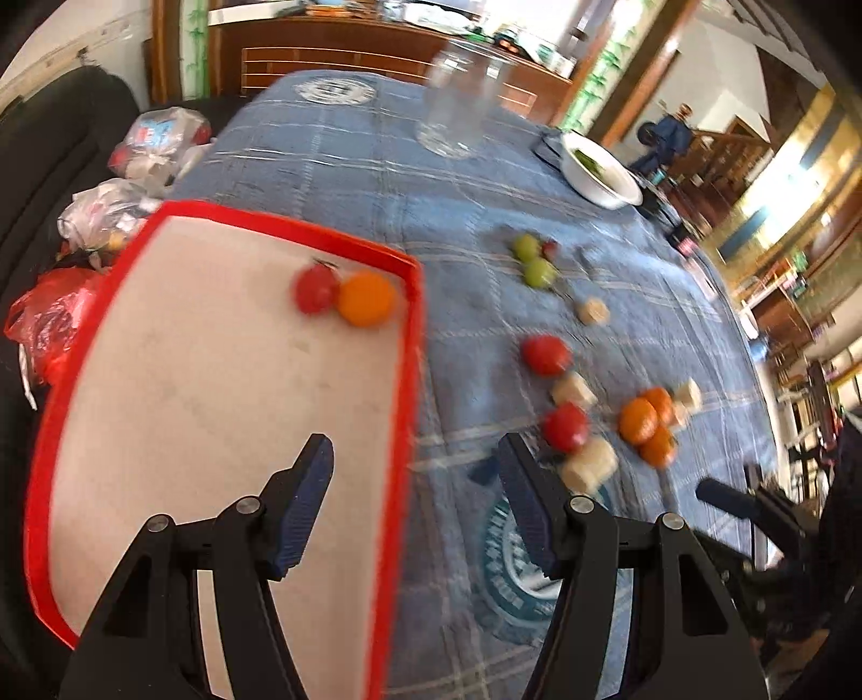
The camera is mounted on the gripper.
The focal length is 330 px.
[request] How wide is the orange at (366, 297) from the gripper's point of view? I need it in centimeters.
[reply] Approximately 3.5 centimetres.
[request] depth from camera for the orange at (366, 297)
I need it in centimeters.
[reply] Approximately 19.5 centimetres.
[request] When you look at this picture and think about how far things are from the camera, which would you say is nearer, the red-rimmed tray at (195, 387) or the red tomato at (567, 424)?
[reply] The red-rimmed tray.
